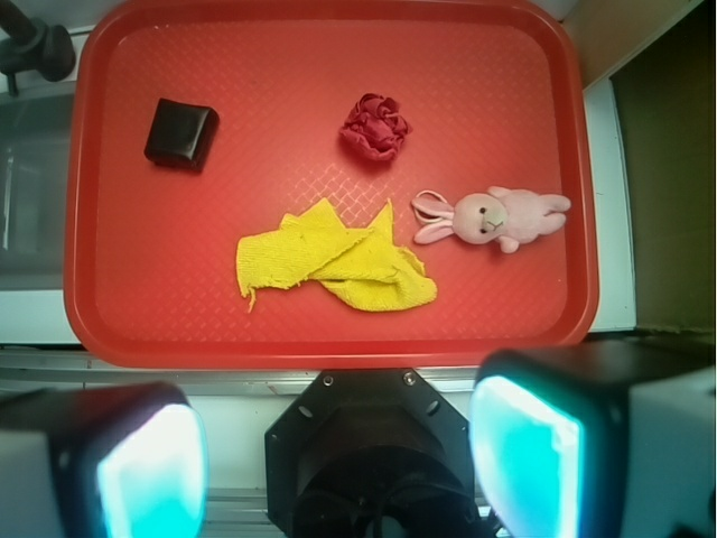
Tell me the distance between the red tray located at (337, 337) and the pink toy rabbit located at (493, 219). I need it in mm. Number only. 142
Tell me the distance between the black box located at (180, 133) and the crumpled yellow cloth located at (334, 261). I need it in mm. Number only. 146
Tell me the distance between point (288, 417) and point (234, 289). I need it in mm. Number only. 103
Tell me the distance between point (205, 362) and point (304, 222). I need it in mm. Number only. 126
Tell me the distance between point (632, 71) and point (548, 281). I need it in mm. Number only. 194
